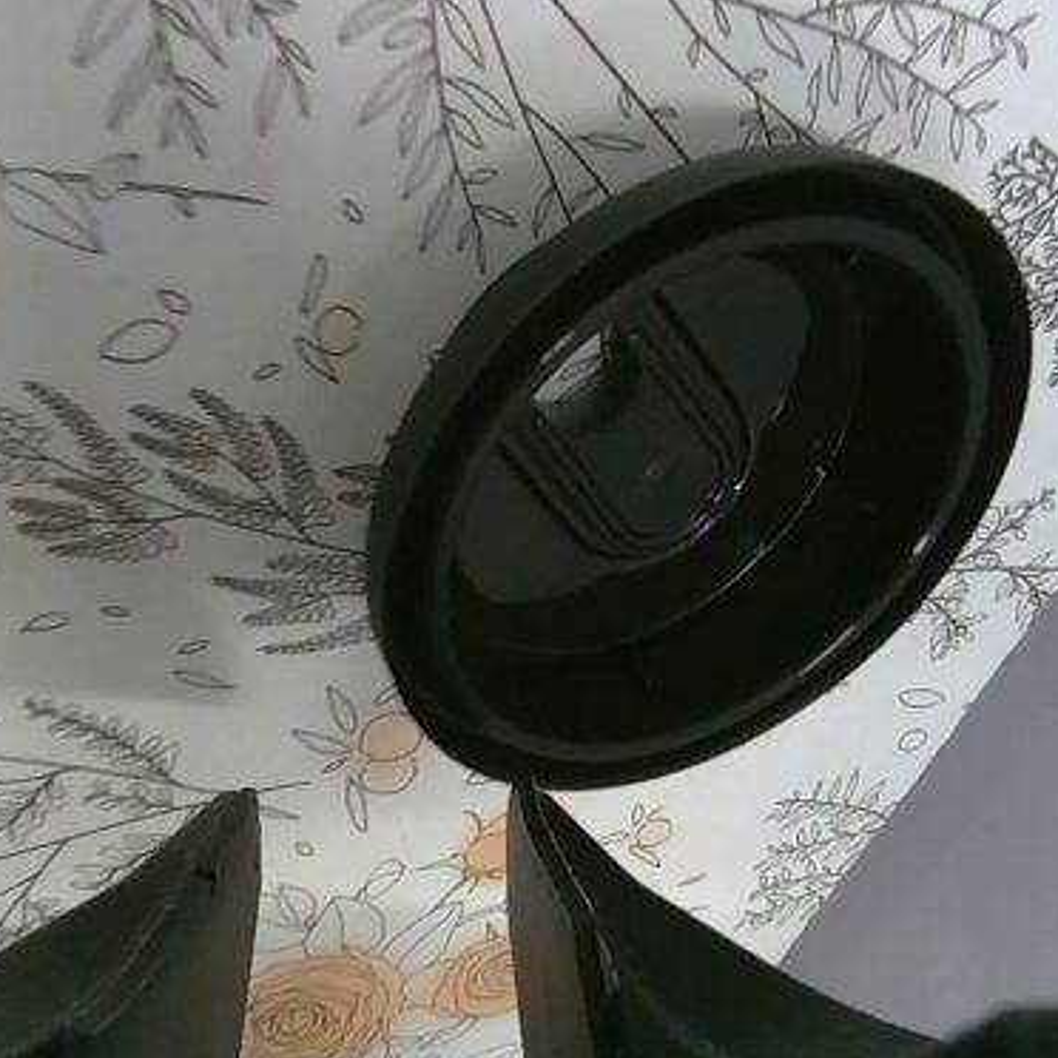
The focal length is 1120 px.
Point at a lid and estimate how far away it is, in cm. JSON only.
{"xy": [706, 445], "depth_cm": 15.2}
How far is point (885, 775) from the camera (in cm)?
22.4
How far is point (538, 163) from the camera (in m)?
0.13
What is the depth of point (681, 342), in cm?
14.2
